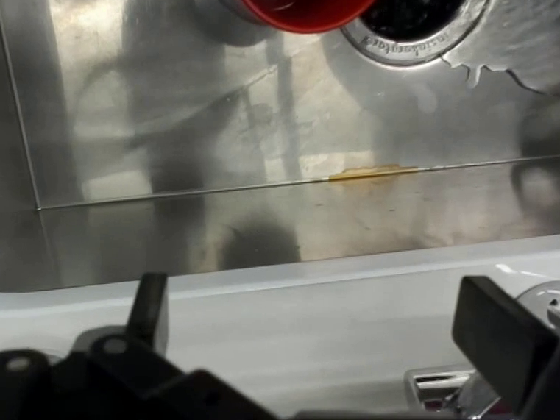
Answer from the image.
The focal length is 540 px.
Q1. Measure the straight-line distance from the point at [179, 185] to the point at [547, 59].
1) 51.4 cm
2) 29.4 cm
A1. 2

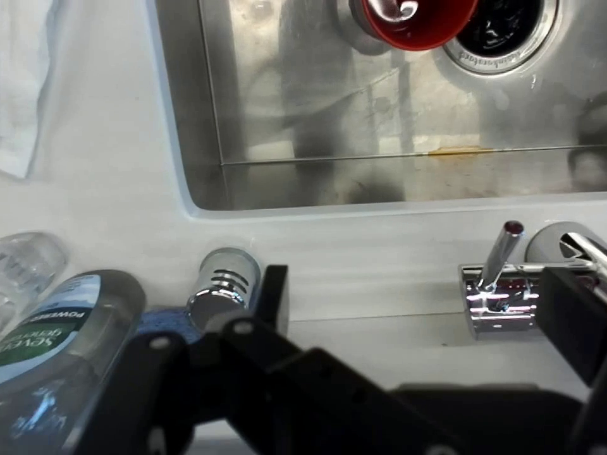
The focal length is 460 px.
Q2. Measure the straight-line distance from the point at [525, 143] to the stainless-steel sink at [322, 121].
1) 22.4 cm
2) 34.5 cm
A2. 1

